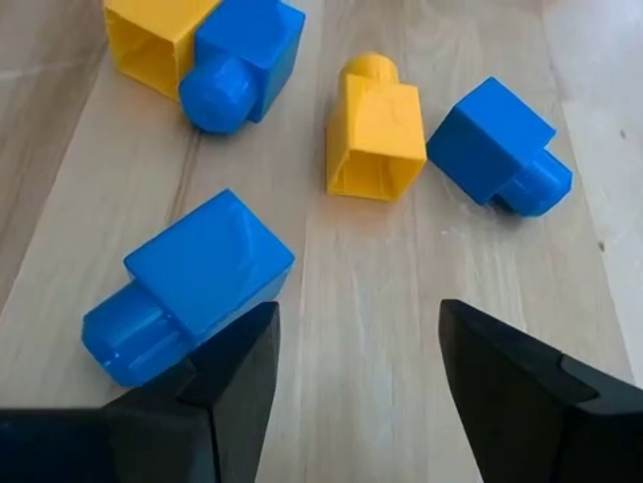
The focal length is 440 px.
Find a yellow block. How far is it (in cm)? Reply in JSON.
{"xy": [374, 128], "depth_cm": 16.1}
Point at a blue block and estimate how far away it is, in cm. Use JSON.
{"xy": [192, 290], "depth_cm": 12.0}
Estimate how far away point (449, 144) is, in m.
0.189
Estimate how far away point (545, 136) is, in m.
0.180
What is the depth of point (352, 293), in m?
0.164
